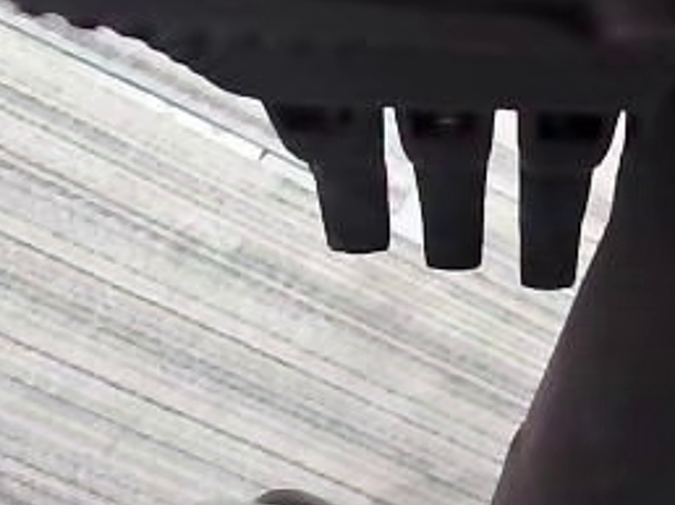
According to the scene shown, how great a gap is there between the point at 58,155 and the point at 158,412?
0.715ft

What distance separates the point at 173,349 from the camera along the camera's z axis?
64.8cm

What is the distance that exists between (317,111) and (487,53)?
0.033 meters

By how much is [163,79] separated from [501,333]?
0.347 m

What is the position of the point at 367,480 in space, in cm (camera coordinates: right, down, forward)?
(2.2, 18.1, 61.2)

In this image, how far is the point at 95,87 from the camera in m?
0.710

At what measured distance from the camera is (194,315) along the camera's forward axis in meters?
0.655

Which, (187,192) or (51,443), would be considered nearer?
(51,443)

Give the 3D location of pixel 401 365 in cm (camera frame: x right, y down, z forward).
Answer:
(5.1, 9.3, 63.8)

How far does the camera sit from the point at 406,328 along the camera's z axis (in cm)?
64.6

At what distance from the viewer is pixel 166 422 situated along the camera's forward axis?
63.2 centimetres

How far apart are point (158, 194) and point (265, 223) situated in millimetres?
84

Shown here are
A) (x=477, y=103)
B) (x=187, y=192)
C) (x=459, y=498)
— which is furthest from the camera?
(x=187, y=192)

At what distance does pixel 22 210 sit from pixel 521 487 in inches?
25.49

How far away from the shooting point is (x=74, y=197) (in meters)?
0.684

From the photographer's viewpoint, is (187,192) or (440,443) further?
(187,192)

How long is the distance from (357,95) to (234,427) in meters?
0.581

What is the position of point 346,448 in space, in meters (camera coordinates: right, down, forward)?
(0.006, 0.157, 0.621)

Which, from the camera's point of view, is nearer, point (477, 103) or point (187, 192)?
point (477, 103)

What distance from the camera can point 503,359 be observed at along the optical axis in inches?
24.96

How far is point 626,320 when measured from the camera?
0.221ft

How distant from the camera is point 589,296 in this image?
0.076m

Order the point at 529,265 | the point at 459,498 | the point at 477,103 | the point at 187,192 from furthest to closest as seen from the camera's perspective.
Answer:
1. the point at 187,192
2. the point at 459,498
3. the point at 529,265
4. the point at 477,103
